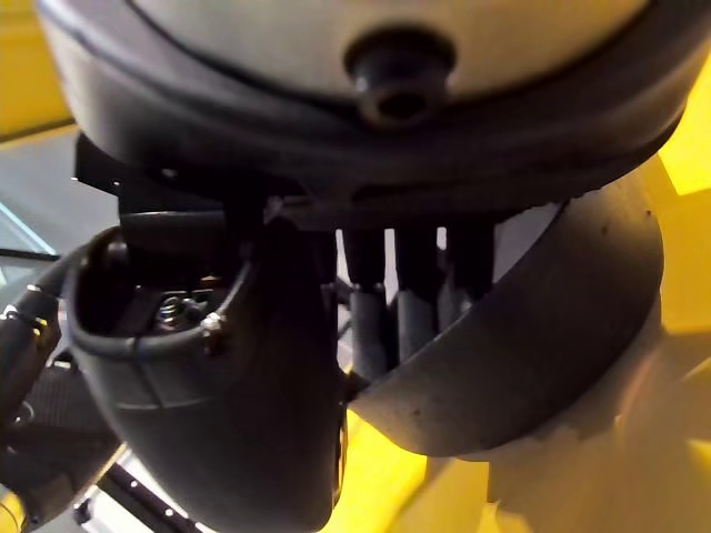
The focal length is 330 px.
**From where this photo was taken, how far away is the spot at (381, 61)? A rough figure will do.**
4 centimeters

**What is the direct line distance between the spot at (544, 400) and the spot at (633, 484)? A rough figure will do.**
3 centimeters

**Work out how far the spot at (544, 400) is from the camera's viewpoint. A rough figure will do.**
8 centimeters

